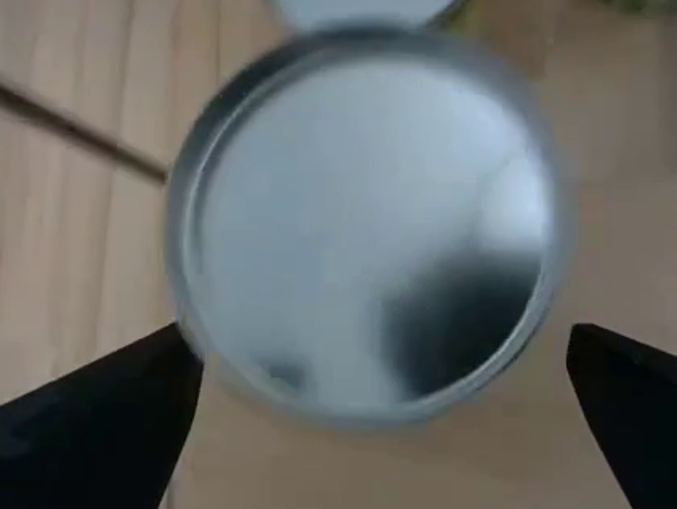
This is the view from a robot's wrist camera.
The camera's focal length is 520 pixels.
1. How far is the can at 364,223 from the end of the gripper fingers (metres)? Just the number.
0.041
